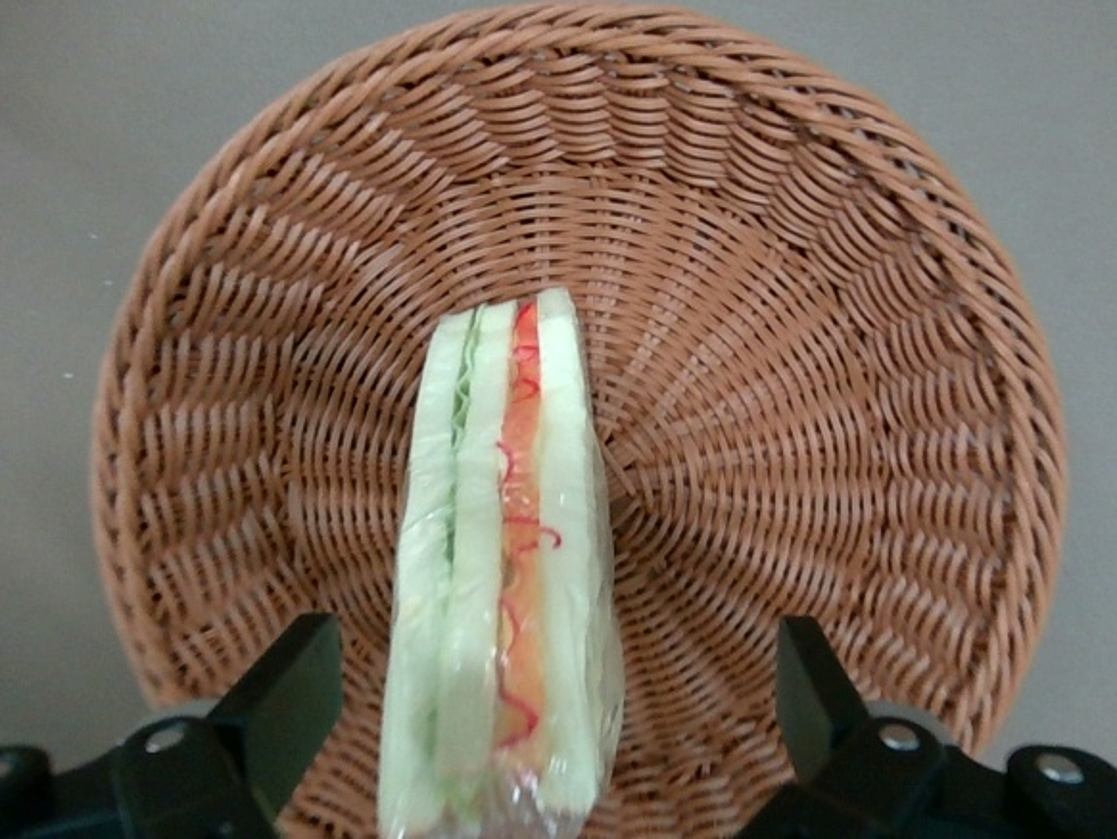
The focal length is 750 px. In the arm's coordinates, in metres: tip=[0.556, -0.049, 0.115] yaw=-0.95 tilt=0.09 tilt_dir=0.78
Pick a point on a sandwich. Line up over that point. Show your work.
Sandwich: at (503, 530)
Going straight down, the gripper lands at: (568, 603)
Offset right in the image ≈ -0.017 m
Offset up in the image ≈ 0.014 m
Image right, in the arm's axes = (cos(yaw), sin(yaw)) = (cos(-0.95), sin(-0.95)) = (0.582, -0.813)
Image up, in the arm's axes = (-sin(yaw), cos(yaw)) = (0.813, 0.582)
Move = offset right × image right + offset up × image up = -0.017 × (0.582, -0.813) + 0.014 × (0.813, 0.582) = (0.001, 0.022) m
Target = tip + move = (0.556, -0.049) + (0.001, 0.022) = (0.557, -0.027) m
Length of the move = √(0.001² + 0.022²) = 0.022 m
Lined up before moving (within 0.02 m)? 0.022 ≥ 0.02, so no
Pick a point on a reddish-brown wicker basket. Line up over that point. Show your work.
Reddish-brown wicker basket: at (807, 304)
Going straight down, the gripper lands at: (568, 603)
Offset right in the image ≈ 0.076 m
Offset up in the image ≈ 0.072 m
Image right, in the arm's axes = (cos(yaw), sin(yaw)) = (cos(-0.95), sin(-0.95)) = (0.582, -0.813)
Image up, in the arm's axes = (-sin(yaw), cos(yaw)) = (0.813, 0.582)
Move = offset right × image right + offset up × image up = 0.076 × (0.582, -0.813) + 0.072 × (0.813, 0.582) = (0.103, -0.020) m
Target = tip + move = (0.556, -0.049) + (0.103, -0.020) = (0.659, -0.069) m
Length of the move = √(0.103² + (-0.020)²) = 0.105 m
Lined up before moving (within 0.02 m)? 0.105 ≥ 0.02, so no
